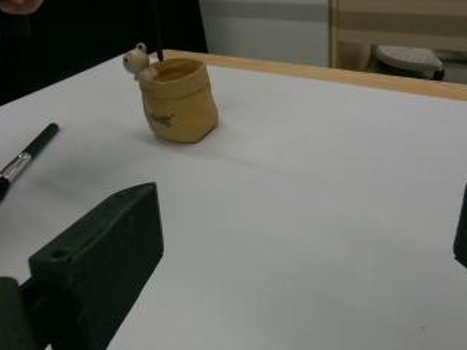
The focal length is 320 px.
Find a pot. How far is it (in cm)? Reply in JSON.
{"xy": [177, 101], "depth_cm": 33.6}
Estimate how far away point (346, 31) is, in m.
1.467
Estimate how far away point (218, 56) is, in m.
0.656
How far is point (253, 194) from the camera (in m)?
0.292
